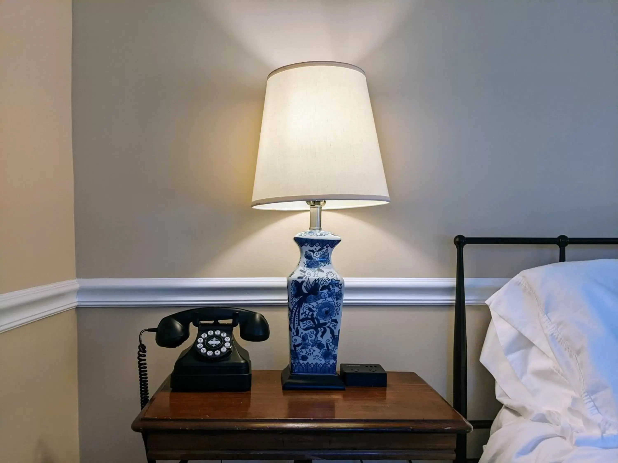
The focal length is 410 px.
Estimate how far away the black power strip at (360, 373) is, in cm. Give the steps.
Edge pixels: (339, 375), (387, 376)
Actual span parallel to the image plane ≈ 11.8 cm
Apparent span = √((387 − 339)² + (376 − 375)²) = 48 px
Depth = focal length × actual span ÷ apparent span = 410 × 11.8 ÷ 48 = 100.8 cm
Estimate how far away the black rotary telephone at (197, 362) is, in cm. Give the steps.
Edge pixels: (137, 361), (269, 337)
Actual span parallel to the image plane ≈ 32.5 cm
Apparent span = √((269 − 137)² + (361 − 337)²) = 134 px
Depth = focal length × actual span ÷ apparent span = 410 × 32.5 ÷ 134 = 99.4 cm
